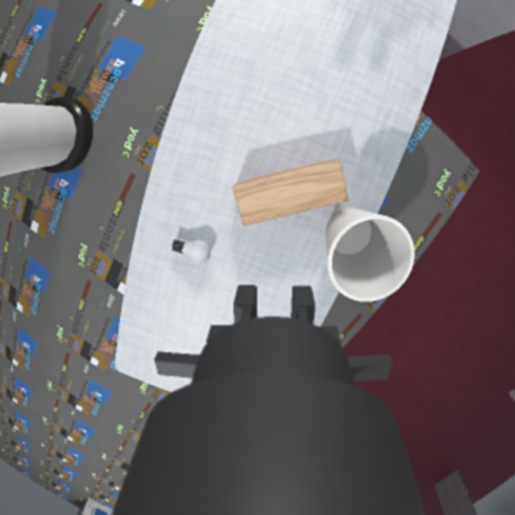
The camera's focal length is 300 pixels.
From the hand's current position, the block is to the right.
From the hand's current position, the cup is to the right.
From the hand's current position, the bulb is to the left.
From the hand's current position, the surface at (422, 160) is to the right.
